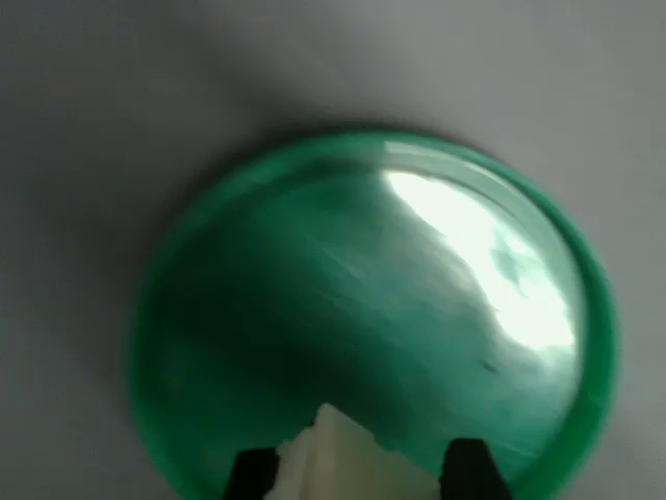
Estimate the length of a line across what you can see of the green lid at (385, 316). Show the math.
Real size ≈ 9.2 cm
Edges: (136, 316), (613, 316)
Apparent size = 613 − 136 = 477 px
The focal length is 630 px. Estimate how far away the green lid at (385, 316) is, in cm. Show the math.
Depth = focal length × real size / apparent size = 630 × 9.2 / 477 = 12.2 cm
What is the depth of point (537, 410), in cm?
13.1
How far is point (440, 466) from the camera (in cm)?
13.4
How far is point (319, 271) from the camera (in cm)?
11.8
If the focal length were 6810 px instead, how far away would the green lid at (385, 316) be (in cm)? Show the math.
Depth = focal length × real size / apparent size = 6810 × 9.2 / 477 = 131.3 cm
